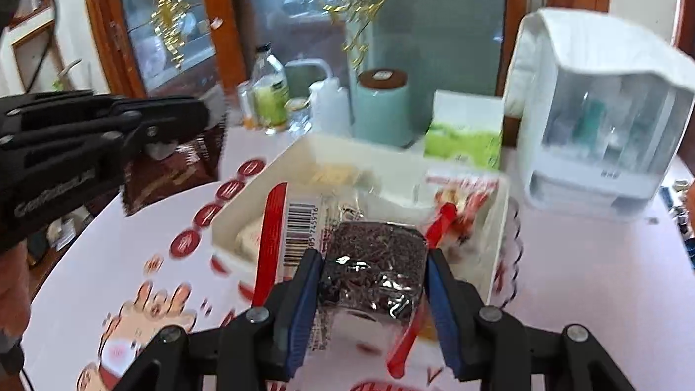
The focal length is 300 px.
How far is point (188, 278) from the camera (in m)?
0.359
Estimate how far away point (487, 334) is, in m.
0.070
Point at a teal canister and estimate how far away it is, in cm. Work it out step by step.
Location: (384, 119)
Edge pixels: (353, 108), (410, 107)
Size in the image = √((410 − 353)² + (108 − 107)²) = 57 px
Real size ≈ 10.1 cm
Depth = focal length × real size ÷ size in the image = 300 × 10.1 ÷ 57 = 53.2 cm
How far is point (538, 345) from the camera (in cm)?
6.4
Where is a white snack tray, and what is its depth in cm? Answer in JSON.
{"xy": [400, 170], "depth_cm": 42.9}
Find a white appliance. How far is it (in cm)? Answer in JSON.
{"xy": [603, 95], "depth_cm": 29.8}
